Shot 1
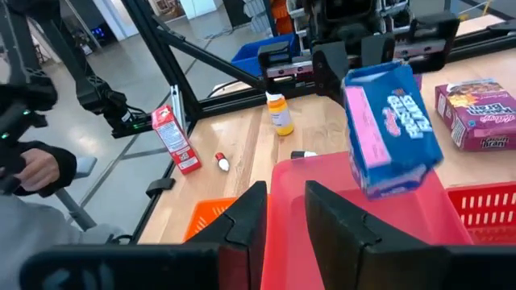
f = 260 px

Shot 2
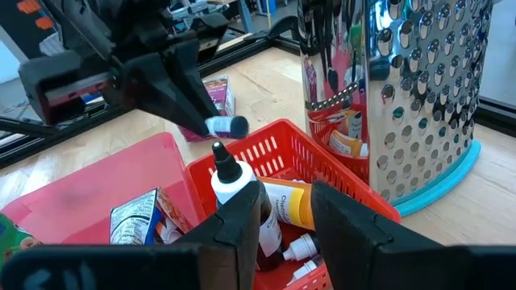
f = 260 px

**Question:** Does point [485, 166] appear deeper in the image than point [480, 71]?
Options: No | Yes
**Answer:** Yes

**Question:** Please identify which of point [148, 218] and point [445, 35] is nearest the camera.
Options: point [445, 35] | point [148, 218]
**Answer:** point [445, 35]

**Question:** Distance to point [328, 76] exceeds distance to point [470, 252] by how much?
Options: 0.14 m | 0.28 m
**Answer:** 0.14 m

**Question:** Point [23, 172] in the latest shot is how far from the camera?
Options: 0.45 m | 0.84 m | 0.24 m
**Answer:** 0.45 m

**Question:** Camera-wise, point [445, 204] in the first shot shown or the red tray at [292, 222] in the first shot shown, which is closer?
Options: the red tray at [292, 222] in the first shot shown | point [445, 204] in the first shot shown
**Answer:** point [445, 204] in the first shot shown

